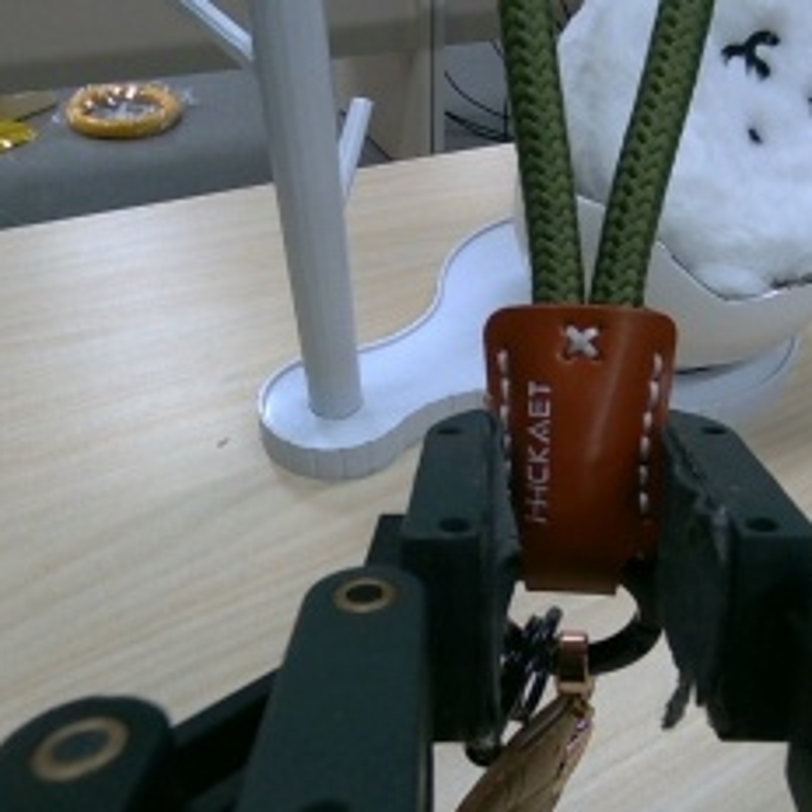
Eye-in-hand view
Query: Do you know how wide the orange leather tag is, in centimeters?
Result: About 2.1 cm.
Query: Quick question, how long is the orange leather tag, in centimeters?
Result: About 3.8 cm.
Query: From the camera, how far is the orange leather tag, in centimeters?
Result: About 9.6 cm.
